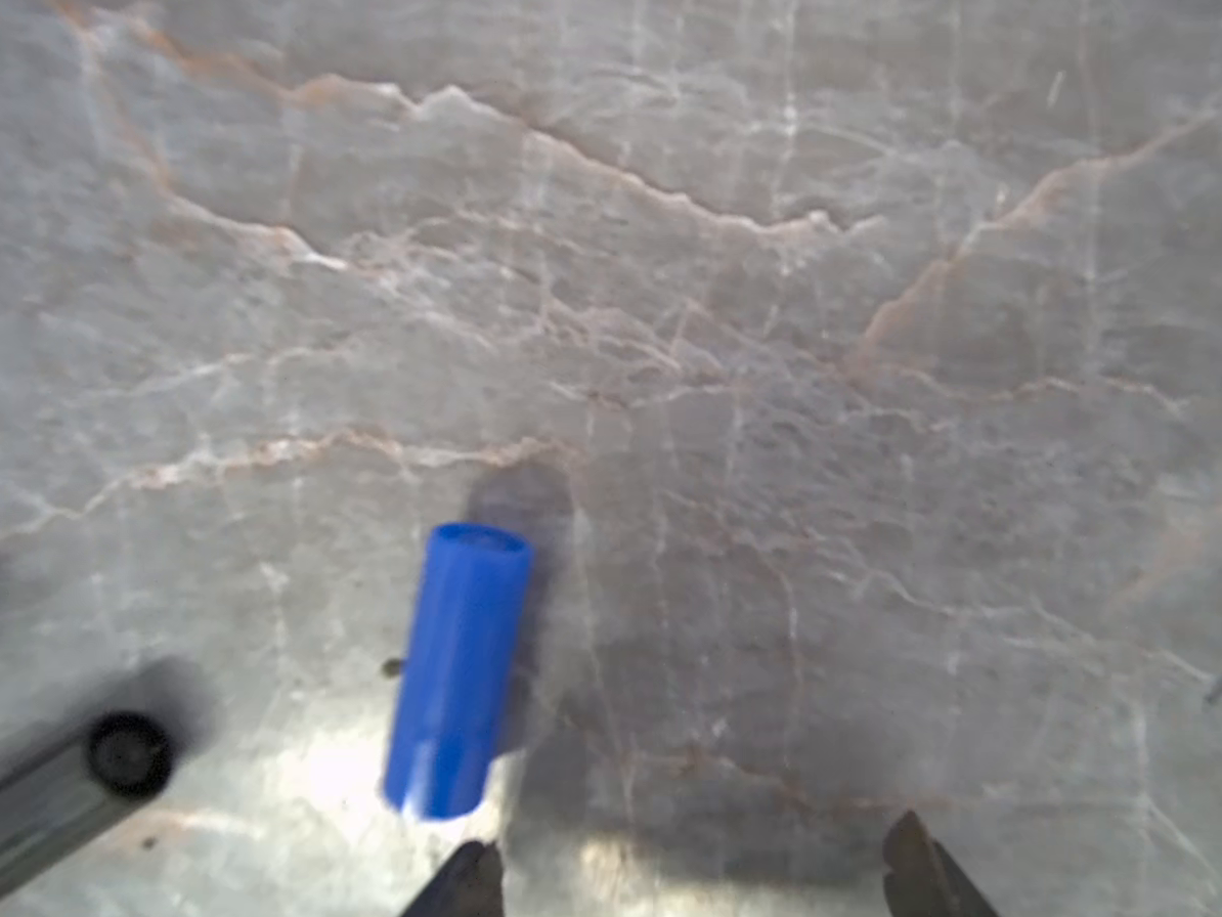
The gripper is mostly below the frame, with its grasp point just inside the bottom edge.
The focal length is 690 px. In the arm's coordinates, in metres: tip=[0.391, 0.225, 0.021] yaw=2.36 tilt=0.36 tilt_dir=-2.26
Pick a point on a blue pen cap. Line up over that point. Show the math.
Blue pen cap: pixel (477, 558)
Spot straight below the gripper: (691, 847)
Gap right in the image ≈ -0.027 m
Gap up in the image ≈ 0.043 m
Image right, in the arm's axes = (cos(yaw), sin(yaw)) = (cos(2.36), sin(2.36)) = (-0.710, 0.704)
Image up, in the arm's axes = (-sin(yaw), cos(yaw)) = (-0.704, -0.710)
Move = gap right × image right + gap up × image up = -0.027 × (-0.710, 0.704) + 0.043 × (-0.704, -0.710) = (-0.011, -0.050) m
Goal = tip + move = (0.391, 0.225) + (-0.011, -0.050) = (0.380, 0.175) m
Length of the move = √((-0.011)² + (-0.050)²) = 0.051 m
Lined up to begin with (within 0.02 m)? 0.051 ≥ 0.02, so no
